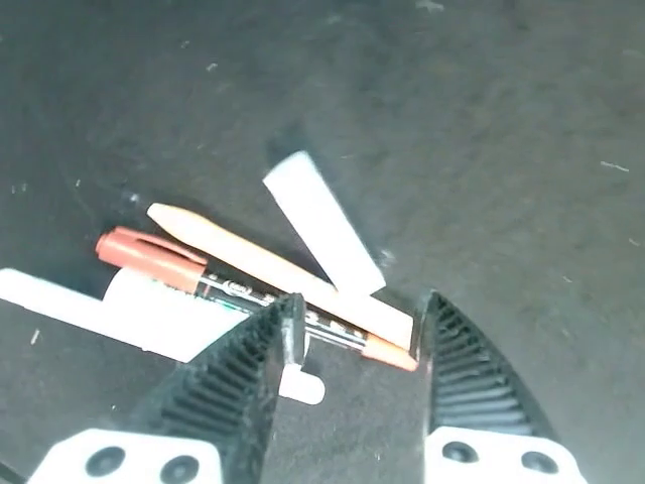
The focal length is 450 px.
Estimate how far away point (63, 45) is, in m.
0.163
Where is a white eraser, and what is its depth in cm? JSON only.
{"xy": [296, 186], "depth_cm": 18.3}
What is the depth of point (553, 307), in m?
0.208
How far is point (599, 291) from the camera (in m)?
0.206
